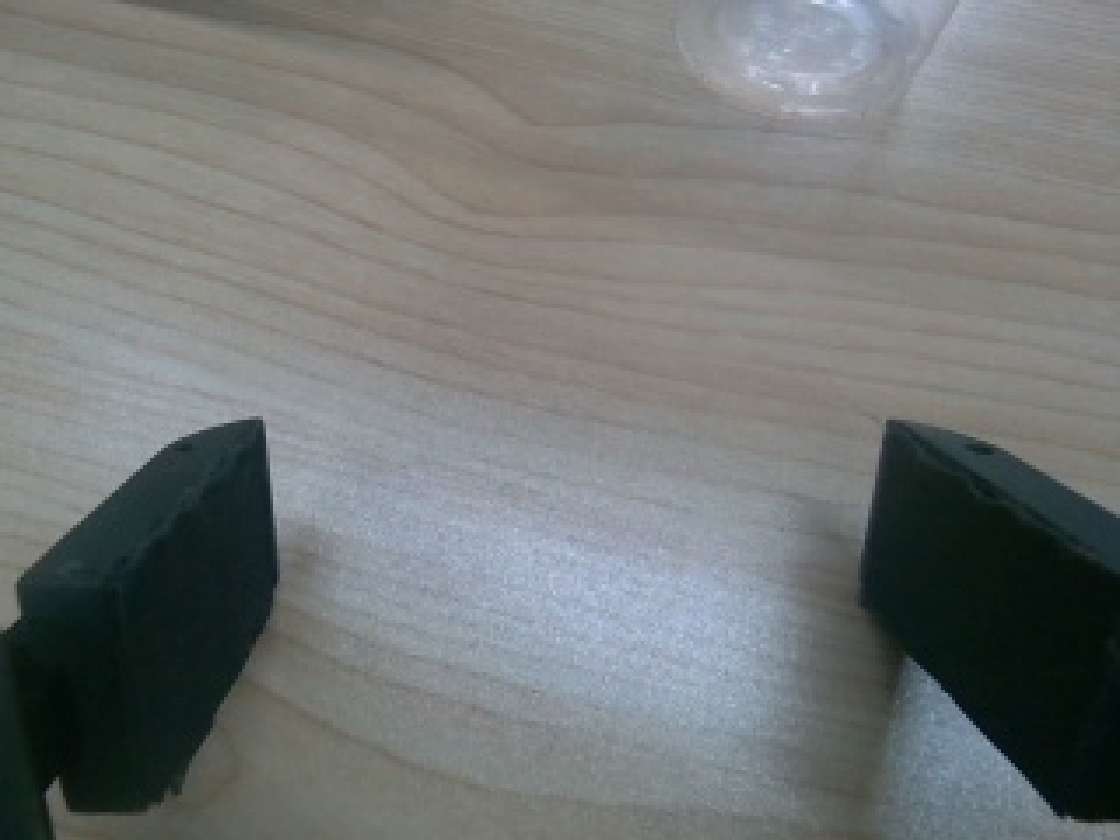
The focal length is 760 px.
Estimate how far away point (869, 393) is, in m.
0.117
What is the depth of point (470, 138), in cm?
14.4
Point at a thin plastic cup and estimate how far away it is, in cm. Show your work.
Location: (806, 61)
Endpoints: (691, 63), (918, 63)
Span in the image = 918 − 691 = 227 px
Real span ≈ 4.3 cm
Distance from the camera = focal length × real span / span in the image = 760 × 4.3 / 227 = 14.4 cm
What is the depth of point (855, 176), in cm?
13.8
